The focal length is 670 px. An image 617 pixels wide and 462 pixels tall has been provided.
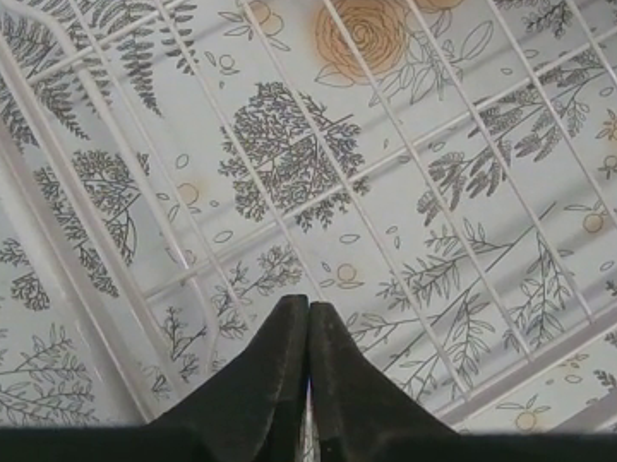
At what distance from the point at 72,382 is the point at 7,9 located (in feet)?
0.505

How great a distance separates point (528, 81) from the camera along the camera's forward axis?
0.285 metres

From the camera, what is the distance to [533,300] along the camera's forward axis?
0.280 metres

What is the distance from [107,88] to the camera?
0.275 meters

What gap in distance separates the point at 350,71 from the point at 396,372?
12.6 cm

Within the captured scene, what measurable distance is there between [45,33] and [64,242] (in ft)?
0.283

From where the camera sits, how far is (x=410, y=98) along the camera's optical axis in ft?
0.925

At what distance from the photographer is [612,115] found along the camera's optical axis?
28.7 cm

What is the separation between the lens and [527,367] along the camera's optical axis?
0.277 m

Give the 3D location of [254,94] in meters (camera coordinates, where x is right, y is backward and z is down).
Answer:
(-0.022, -0.278, -0.056)

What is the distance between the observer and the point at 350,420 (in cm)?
8.2

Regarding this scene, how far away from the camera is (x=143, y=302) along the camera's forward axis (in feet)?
0.885

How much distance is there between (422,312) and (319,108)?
3.71 inches

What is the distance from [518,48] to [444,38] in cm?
3.2

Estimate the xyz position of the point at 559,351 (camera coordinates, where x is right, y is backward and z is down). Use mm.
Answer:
(105, -278, 50)

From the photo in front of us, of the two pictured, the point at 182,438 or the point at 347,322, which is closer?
the point at 182,438

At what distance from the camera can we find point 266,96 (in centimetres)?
27.8

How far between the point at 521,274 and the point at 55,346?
192 millimetres

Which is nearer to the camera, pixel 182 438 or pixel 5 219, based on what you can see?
pixel 182 438

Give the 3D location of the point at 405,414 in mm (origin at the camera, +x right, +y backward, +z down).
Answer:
(12, -85, 23)
